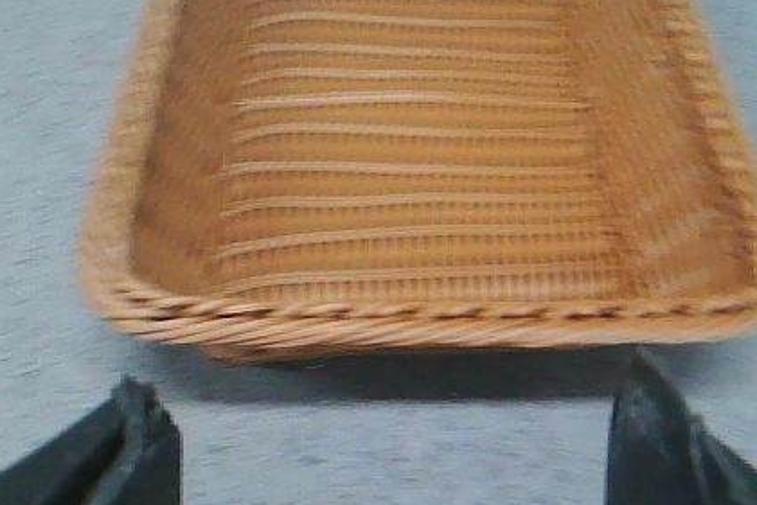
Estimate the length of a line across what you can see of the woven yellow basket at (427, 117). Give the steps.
True size ~ 23.9 cm
Edges: (117, 113), (734, 113)
Size in the image = 734 - 117 = 617 px
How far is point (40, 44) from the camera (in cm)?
45.6
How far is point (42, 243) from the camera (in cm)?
37.3
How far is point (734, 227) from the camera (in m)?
0.323
